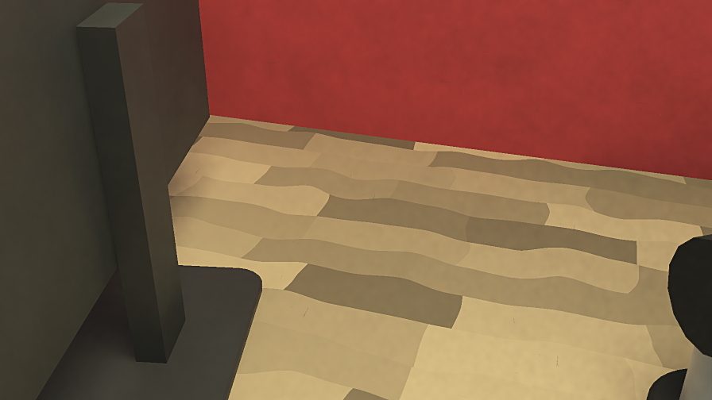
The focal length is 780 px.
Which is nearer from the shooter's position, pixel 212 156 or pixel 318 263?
pixel 318 263

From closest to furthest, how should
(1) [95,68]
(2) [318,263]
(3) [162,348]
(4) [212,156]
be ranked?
1. (1) [95,68]
2. (3) [162,348]
3. (2) [318,263]
4. (4) [212,156]

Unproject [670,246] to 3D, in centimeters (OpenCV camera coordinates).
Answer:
(31.5, 4.7, 78.0)

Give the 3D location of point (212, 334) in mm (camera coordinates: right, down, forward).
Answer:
(-119, 111, 643)

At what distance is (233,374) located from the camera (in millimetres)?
604

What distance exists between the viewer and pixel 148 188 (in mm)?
552

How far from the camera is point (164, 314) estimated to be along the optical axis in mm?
602

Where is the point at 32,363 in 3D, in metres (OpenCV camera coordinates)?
(-0.186, 0.094, 0.446)

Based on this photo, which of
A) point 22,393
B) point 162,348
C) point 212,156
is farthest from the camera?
point 212,156

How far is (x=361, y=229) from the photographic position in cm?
80.7

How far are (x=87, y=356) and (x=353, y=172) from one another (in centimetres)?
39.9

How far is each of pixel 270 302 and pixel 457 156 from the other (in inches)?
14.12

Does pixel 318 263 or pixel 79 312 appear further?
pixel 318 263

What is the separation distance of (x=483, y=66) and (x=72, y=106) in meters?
0.554

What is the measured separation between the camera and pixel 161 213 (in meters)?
0.584

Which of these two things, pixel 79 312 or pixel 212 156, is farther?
pixel 212 156

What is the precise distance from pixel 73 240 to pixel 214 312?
0.197 metres

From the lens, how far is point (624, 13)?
0.846m

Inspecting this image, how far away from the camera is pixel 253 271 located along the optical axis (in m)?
0.741

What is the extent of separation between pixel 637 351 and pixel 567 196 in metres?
0.263

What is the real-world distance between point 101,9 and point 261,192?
0.386 meters

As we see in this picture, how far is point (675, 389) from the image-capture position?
552 mm

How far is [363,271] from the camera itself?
0.740 m
